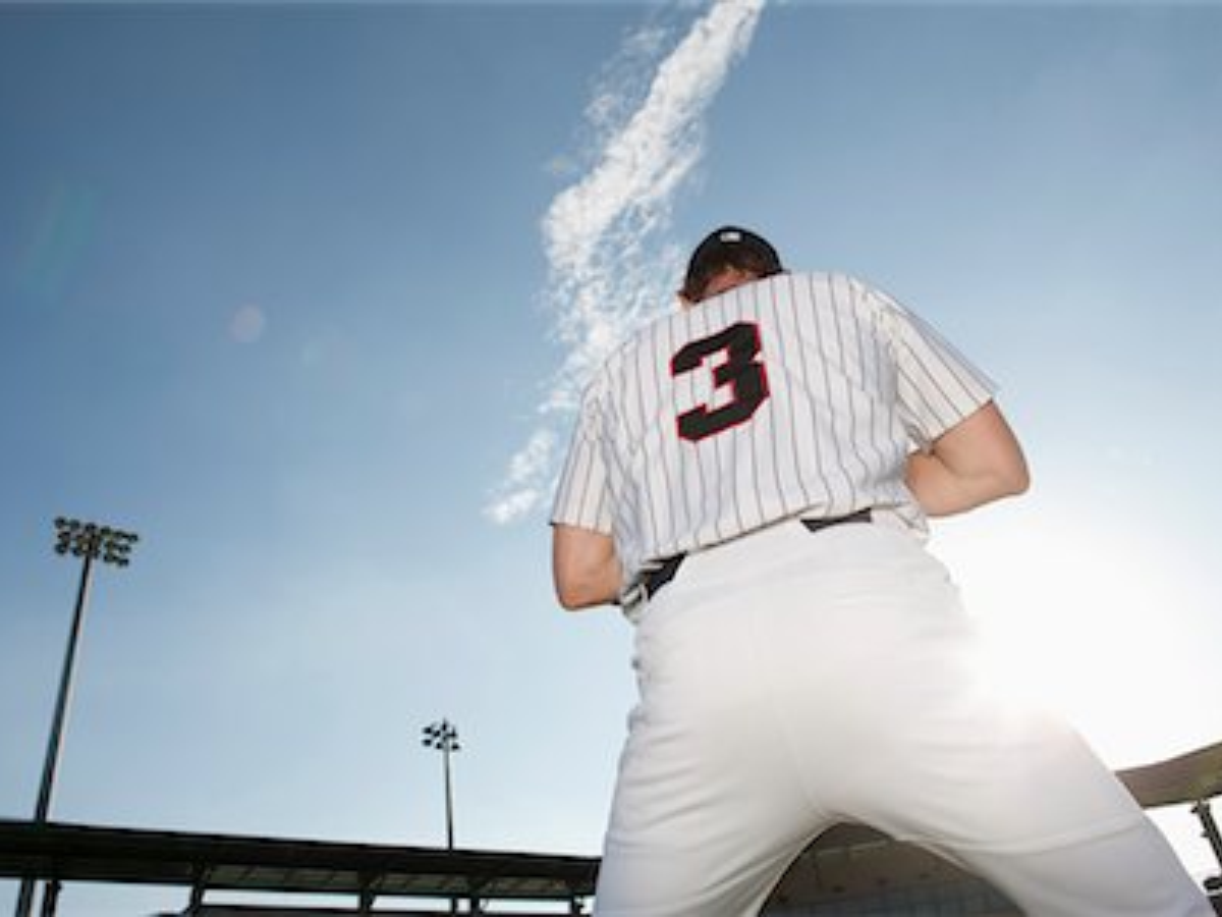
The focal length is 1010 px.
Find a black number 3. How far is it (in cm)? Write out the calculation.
Location: (728, 377)
Opposite edges: (698, 441), (746, 322)
Apparent size = sqrt((746 - 698)^2 + (441 - 322)^2) = 128 px
Real size: about 20.1 cm
Distance = focal length * real size / apparent size = 1010 * 20.1 / 128 = 158.6 cm
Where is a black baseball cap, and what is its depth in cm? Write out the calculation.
Location: (728, 258)
Opposite edges: (685, 270), (771, 246)
Apparent size = sqrt((771 - 685)^2 + (270 - 246)^2) = 89 px
Real size: about 16.1 cm
Distance = focal length * real size / apparent size = 1010 * 16.1 / 89 = 182.7 cm
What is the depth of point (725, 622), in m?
1.296
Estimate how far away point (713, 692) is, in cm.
127.3
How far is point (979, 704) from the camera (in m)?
1.194
